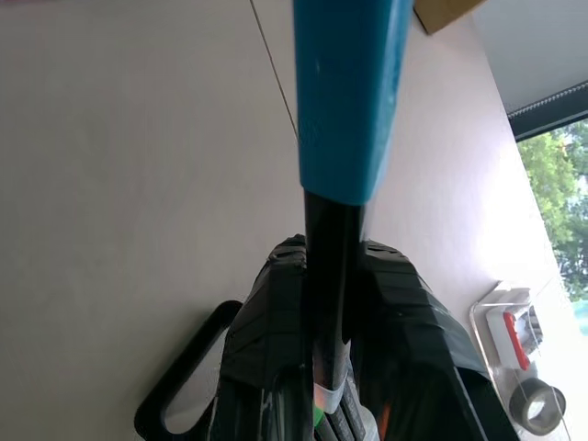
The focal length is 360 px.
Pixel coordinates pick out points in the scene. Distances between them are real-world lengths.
[INFO] d(the spot at pixel 508,319, the spot at pixel 161,362): 12.3 inches
[INFO] proximity winner the spot at pixel 508,319 vs the spot at pixel 461,134: The spot at pixel 508,319
[INFO] the spot at pixel 309,107 z distance from camera: 2.0 inches
[INFO] the spot at pixel 267,145 distance from lens: 10.2 inches
[INFO] distance to the spot at pixel 467,135 minus distance to the spot at pixel 534,333: 3.4 inches
[INFO] viewer distance to the spot at pixel 161,362: 7.3 inches
